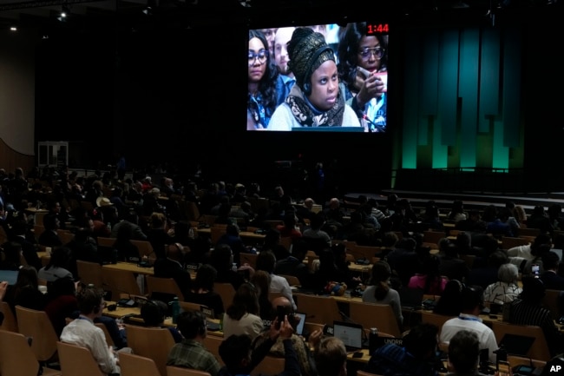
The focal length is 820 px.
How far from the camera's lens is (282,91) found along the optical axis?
24781 millimetres

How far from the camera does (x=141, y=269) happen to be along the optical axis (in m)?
10.0

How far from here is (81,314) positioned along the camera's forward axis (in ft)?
21.0

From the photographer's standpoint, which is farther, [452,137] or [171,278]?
[452,137]

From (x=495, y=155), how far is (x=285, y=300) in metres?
17.7

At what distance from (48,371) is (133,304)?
1.20m

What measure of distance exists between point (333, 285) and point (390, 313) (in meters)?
1.25

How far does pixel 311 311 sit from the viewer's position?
26.7ft

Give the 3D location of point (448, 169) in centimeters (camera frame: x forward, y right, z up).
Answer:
(2308, 466, 51)

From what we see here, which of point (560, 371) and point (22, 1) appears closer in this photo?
point (560, 371)

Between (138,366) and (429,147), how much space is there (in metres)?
19.4

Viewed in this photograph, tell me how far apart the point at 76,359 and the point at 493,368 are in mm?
3004

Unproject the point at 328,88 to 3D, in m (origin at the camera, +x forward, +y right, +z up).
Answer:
(23.70, 1.34, 2.87)

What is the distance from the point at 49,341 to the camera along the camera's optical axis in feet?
23.1

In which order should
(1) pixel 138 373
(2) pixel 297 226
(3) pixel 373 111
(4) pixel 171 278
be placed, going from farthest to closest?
(3) pixel 373 111, (2) pixel 297 226, (4) pixel 171 278, (1) pixel 138 373

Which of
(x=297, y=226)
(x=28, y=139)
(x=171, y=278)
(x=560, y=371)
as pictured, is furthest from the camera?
(x=28, y=139)

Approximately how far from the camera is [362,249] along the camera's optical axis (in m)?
11.6

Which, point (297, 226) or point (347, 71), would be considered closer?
point (297, 226)

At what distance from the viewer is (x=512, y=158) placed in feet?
75.7

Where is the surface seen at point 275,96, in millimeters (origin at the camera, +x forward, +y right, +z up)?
(25094, -198, 2776)

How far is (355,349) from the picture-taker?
252 inches

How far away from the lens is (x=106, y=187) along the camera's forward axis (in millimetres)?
20484

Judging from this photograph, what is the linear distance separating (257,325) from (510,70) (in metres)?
18.1
